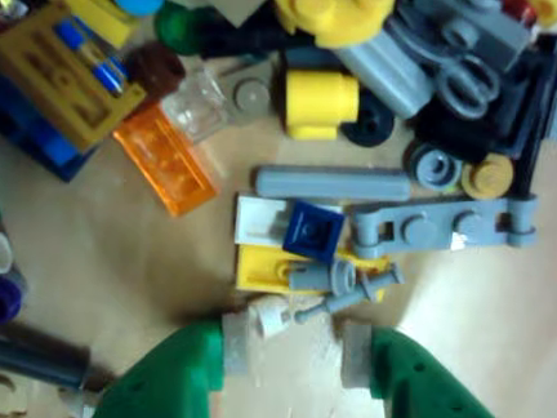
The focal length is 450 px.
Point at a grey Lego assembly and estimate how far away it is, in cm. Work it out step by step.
Position in the image: (462, 222)
Edges: (352, 233), (531, 219)
Apparent span = √((531 - 352)² + (233 - 219)²) = 180 px
Real span ≈ 3.3 cm
Distance = focal length × real span / apparent span = 450 × 3.3 / 180 = 8.2 cm
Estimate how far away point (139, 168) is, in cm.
8.3
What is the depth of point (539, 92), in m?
0.076
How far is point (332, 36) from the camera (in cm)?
6.7
